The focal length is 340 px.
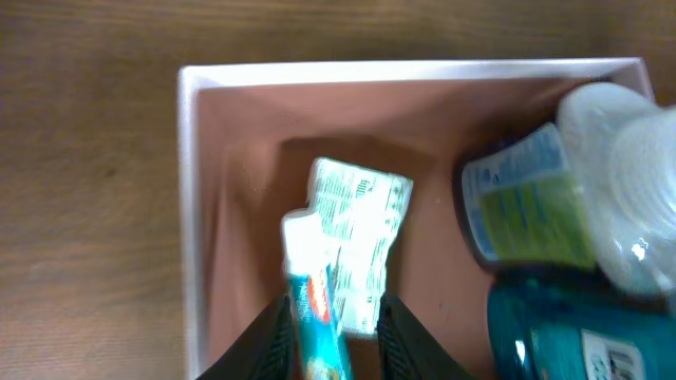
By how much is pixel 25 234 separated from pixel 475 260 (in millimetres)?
260

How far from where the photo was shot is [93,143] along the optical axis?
0.652ft

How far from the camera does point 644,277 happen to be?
125mm

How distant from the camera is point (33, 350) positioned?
17.7 cm

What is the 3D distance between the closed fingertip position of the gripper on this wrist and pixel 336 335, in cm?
4.2

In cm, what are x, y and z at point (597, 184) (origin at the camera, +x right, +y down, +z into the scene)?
(9.4, -0.2, 12.3)

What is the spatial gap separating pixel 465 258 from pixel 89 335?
0.221 meters

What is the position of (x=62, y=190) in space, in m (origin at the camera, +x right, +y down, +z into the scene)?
(-0.156, 0.000, 0.192)

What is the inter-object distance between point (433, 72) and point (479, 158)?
74 mm

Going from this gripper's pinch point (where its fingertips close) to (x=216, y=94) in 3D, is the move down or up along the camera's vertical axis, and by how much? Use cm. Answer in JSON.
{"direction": "up", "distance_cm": 7.1}

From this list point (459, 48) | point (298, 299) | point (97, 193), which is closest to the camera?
point (298, 299)

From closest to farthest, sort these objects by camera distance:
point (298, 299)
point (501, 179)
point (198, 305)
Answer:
point (198, 305), point (298, 299), point (501, 179)

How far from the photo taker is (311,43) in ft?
0.755

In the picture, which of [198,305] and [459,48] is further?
[459,48]

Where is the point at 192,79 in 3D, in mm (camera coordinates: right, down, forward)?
(-52, -40, 122)

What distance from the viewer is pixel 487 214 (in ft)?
0.613

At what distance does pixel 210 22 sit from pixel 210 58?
26mm

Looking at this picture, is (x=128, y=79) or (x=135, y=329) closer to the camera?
(x=135, y=329)

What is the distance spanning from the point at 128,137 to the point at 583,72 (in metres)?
0.241

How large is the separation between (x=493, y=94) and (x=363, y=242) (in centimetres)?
9.8

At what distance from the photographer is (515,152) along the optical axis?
161 millimetres

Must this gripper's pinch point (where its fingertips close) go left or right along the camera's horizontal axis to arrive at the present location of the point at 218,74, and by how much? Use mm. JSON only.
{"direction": "left", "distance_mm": 43}

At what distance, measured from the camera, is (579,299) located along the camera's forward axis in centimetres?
16.2

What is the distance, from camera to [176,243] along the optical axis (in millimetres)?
196

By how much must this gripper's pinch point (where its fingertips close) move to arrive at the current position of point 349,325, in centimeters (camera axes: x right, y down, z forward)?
(0.6, 3.3, 7.3)

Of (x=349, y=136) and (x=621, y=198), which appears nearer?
(x=621, y=198)

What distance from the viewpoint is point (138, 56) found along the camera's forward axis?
212 mm
